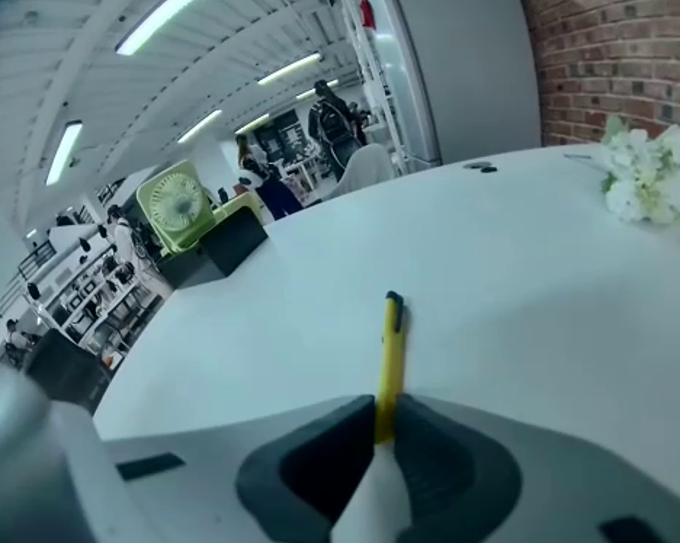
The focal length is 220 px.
[INFO] nearer the camera, the point at 346,289 or the knife at pixel 390,343: The knife at pixel 390,343.
[INFO] the point at 185,267 vs the point at 525,359 nearer camera: The point at 525,359.
[INFO] farther one between the point at 347,312 and the point at 455,169: The point at 455,169.
[INFO] the point at 347,312 → the knife at pixel 390,343 length: 58 mm.
[INFO] the point at 371,346 range from camera: 148 mm.
[INFO] the point at 398,100 depth from viewpoint: 892 mm.
[INFO] the point at 525,359 to the point at 398,100 straight line: 1196 mm.
